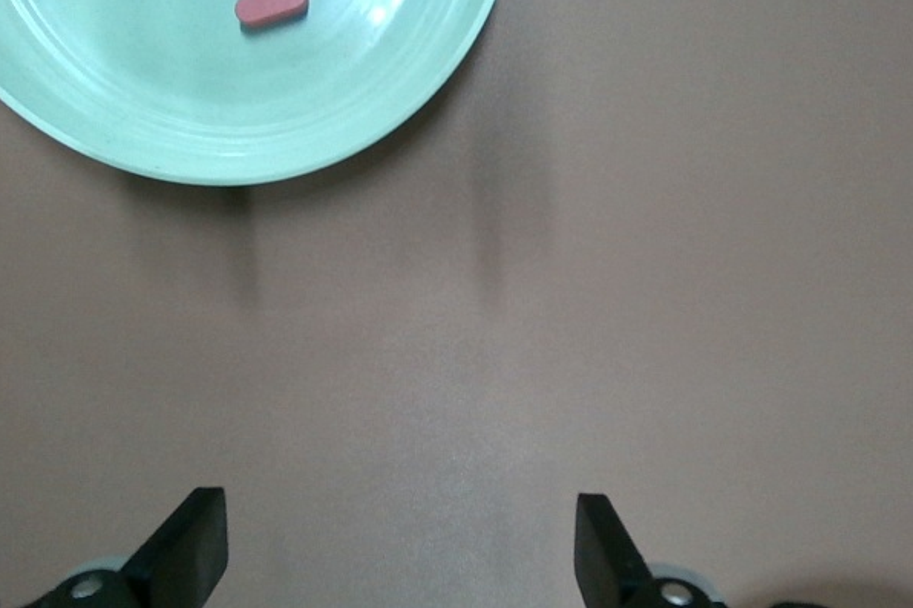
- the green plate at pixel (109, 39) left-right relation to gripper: left
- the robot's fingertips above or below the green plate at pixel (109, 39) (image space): below
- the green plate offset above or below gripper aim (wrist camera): up: 149 millimeters
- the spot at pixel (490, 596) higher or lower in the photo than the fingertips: lower
